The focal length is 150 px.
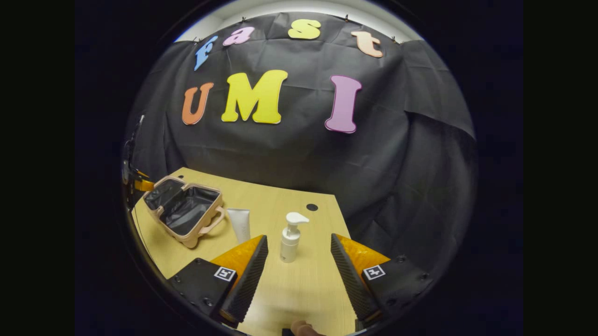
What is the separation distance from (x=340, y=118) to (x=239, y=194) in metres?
0.638

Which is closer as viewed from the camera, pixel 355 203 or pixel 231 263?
pixel 231 263

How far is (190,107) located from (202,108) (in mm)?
107

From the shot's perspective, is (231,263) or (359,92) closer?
(231,263)

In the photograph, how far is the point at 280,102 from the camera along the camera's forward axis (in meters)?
0.643

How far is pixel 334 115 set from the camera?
0.654 meters

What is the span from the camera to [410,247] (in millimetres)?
626

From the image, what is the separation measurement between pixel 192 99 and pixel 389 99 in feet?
3.709

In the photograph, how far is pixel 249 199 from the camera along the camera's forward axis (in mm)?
689

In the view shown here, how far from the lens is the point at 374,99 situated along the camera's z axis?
1.996 feet

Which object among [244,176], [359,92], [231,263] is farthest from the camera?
[244,176]

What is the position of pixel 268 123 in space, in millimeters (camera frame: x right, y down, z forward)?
(-144, -325, 694)

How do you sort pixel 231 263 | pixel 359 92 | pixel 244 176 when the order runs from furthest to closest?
pixel 244 176 > pixel 359 92 > pixel 231 263

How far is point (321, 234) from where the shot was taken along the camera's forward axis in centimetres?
54.9

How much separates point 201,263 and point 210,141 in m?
0.858

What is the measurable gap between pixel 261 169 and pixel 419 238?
979mm

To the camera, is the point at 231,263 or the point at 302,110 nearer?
the point at 231,263

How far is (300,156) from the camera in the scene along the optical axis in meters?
0.760

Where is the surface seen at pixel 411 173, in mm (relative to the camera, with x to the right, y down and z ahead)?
(637, -51, 698)

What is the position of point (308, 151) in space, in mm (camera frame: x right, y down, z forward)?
(49, -169, 748)

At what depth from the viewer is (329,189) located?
2.761 feet

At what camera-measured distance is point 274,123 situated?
0.693 meters

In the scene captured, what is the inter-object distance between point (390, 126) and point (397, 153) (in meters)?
0.181
